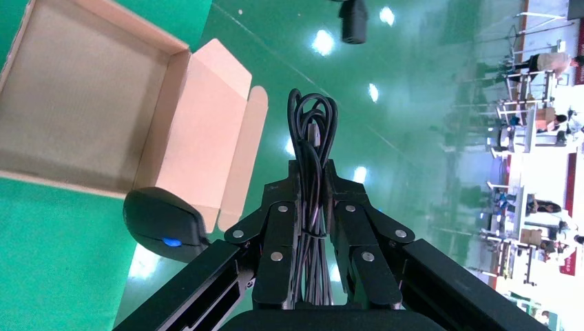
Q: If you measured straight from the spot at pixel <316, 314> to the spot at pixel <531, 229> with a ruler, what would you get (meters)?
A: Measured point to point, the spot at pixel <316, 314> and the spot at pixel <531, 229> are 4.80 m apart.
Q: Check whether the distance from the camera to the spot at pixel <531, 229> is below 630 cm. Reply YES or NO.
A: YES.
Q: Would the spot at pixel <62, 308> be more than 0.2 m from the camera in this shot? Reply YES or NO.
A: YES.
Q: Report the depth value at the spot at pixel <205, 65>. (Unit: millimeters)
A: The spot at pixel <205, 65> is at a depth of 474 mm.
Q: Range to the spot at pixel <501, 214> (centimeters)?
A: Relative to the camera, the spot at pixel <501, 214> sits at a depth of 395 cm.
